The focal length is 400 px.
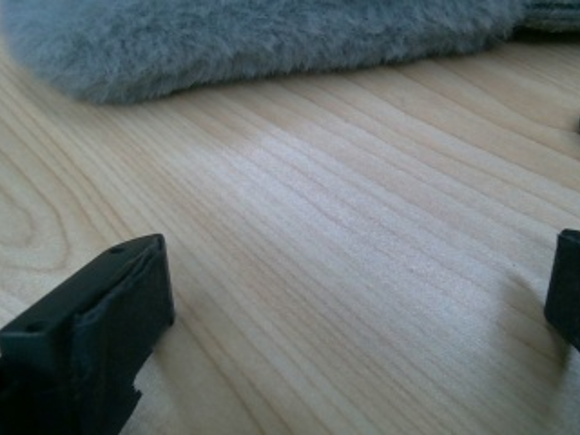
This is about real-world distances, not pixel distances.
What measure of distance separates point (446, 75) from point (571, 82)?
42 millimetres

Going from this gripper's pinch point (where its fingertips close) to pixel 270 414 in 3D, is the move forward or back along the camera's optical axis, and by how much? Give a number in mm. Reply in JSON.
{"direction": "back", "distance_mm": 24}

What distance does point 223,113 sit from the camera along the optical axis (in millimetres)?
129

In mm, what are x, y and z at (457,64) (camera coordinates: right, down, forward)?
(58, -53, 132)

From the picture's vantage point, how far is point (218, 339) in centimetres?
9.6

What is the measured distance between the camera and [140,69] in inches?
4.89

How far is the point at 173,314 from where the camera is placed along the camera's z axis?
9.7 centimetres

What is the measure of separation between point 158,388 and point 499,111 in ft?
0.41

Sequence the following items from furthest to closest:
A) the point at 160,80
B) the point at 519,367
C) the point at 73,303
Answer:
1. the point at 160,80
2. the point at 519,367
3. the point at 73,303

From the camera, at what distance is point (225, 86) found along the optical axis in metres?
0.14

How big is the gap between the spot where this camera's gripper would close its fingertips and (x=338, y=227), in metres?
0.007

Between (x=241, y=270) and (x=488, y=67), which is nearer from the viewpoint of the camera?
(x=241, y=270)

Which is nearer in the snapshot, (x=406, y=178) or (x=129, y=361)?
(x=129, y=361)

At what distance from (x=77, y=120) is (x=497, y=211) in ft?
0.43

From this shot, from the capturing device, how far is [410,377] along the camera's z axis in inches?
3.47

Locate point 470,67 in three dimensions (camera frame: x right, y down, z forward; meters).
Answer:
(0.062, -0.052, 0.131)

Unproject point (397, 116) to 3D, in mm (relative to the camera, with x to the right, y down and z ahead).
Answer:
(35, -32, 123)

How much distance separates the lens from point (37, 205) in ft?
0.39

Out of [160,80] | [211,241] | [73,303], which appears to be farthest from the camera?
[160,80]

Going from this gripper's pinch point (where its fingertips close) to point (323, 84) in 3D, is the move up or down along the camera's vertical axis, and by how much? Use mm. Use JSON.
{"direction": "up", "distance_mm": 51}

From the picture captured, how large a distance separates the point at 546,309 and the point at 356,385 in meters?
0.05

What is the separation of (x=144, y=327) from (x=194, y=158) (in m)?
0.06

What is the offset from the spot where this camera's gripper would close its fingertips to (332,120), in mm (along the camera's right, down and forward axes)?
(-4, -37, 13)

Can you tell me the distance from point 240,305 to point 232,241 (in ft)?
0.06

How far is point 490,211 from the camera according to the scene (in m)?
0.11

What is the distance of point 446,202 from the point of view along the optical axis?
0.355ft

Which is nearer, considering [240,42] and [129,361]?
[129,361]
